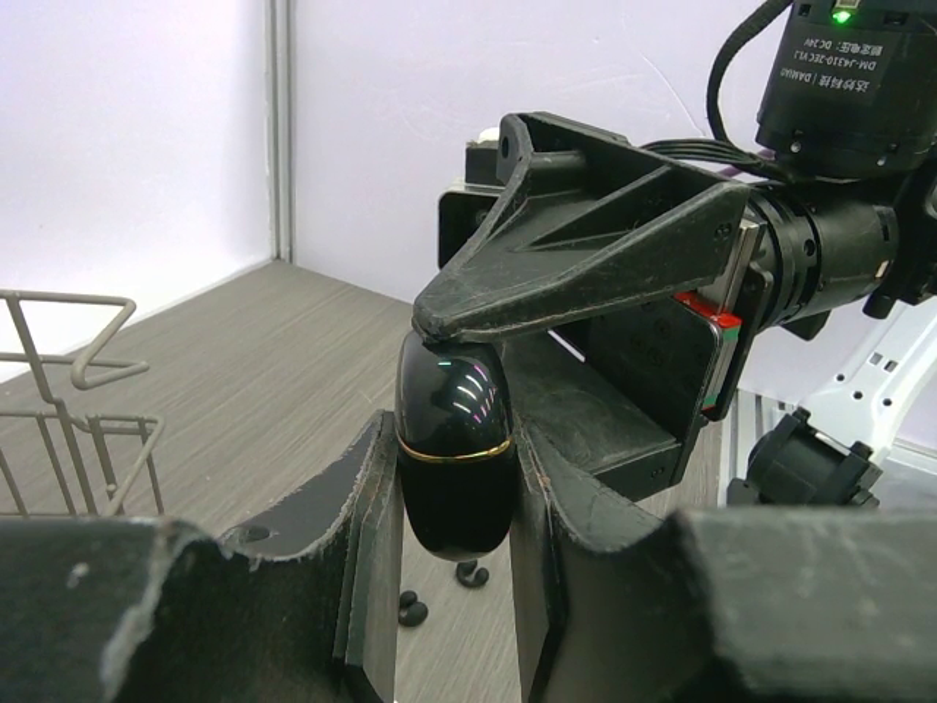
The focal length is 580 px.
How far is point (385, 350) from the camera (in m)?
0.74
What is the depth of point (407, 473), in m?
0.11
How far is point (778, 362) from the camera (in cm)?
74.3
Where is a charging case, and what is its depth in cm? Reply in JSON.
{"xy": [454, 441], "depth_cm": 10.3}
